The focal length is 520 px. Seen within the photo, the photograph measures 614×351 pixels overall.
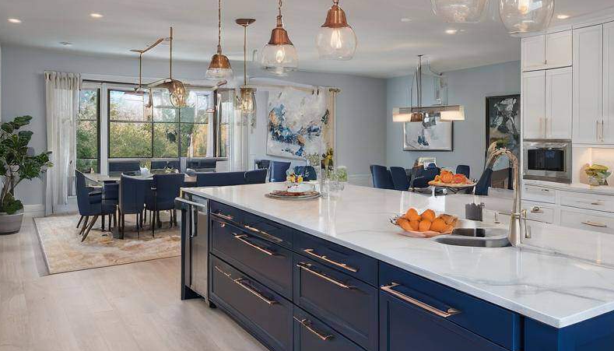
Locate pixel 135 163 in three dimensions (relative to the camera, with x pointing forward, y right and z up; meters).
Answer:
(9.26, -2.84, 0.22)

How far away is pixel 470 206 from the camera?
254 centimetres

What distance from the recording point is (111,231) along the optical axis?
718cm

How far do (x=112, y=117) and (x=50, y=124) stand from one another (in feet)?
3.02

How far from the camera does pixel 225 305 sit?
3.79m

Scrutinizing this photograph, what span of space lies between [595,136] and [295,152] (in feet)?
21.4

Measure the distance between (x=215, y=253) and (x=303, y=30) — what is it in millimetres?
3274

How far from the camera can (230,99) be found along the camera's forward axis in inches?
355

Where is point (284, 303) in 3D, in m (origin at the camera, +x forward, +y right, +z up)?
(2.91, -0.11, -0.70)

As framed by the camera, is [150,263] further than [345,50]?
Yes

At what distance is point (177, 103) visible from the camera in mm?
6202

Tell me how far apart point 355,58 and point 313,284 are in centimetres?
626

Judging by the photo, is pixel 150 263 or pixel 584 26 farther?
pixel 150 263

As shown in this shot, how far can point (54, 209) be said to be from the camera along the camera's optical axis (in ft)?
28.5

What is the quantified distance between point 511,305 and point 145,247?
5438 mm

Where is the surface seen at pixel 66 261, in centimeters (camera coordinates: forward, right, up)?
(568, -238, -85)

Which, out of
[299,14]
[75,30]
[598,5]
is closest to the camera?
[598,5]

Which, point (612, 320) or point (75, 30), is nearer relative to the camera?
point (612, 320)

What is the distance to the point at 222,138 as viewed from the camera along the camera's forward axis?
9933 millimetres

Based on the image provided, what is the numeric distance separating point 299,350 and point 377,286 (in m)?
0.88

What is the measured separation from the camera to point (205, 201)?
13.1 ft

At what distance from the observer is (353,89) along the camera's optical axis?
35.4 feet

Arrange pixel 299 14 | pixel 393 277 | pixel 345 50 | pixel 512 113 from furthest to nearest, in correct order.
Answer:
1. pixel 512 113
2. pixel 299 14
3. pixel 345 50
4. pixel 393 277
